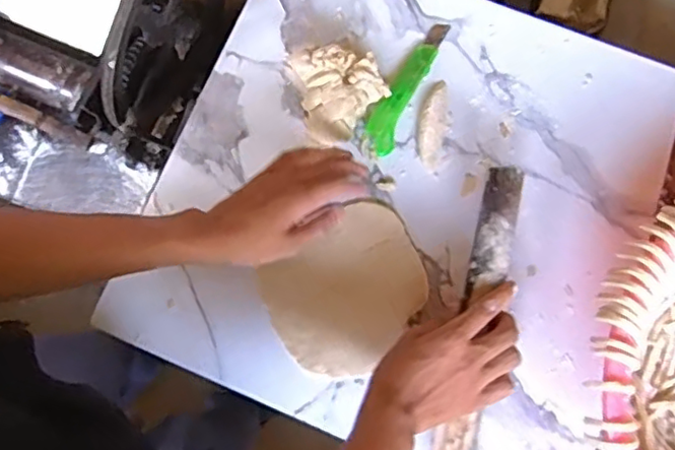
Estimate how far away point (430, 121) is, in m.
0.672
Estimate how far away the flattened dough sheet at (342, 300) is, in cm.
62.7
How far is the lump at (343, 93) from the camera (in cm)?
66.6
